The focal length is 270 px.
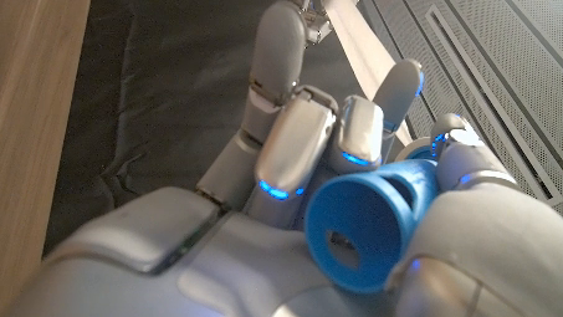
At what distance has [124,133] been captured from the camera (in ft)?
1.725

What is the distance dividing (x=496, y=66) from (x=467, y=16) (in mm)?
246

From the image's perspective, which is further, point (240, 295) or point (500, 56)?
point (500, 56)

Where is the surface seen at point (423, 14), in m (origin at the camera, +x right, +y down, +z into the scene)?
(0.687, -0.642, 1.271)

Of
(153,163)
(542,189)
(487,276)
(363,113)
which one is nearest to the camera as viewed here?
(487,276)

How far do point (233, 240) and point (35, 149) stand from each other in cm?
45.2

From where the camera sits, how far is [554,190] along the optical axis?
86.2 cm

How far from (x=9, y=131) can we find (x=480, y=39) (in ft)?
4.579

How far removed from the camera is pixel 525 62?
937 mm

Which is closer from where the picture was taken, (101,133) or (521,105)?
(101,133)

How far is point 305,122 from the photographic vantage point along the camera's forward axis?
0.083m

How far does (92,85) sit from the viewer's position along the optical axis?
558 millimetres

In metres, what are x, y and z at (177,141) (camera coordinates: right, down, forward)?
(-0.192, -0.029, 0.547)

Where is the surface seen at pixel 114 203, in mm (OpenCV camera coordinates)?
(-256, 66, 463)

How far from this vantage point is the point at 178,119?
22.50 inches

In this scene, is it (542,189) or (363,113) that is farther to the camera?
(542,189)

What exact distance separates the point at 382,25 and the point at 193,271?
1.664 m

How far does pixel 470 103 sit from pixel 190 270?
4.344 feet

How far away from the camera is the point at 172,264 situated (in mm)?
66

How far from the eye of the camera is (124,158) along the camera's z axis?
1.648ft

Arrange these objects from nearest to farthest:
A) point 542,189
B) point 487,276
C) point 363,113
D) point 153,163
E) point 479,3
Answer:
point 487,276, point 363,113, point 153,163, point 542,189, point 479,3

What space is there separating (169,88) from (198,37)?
0.171 m

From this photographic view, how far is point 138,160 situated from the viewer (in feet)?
1.661
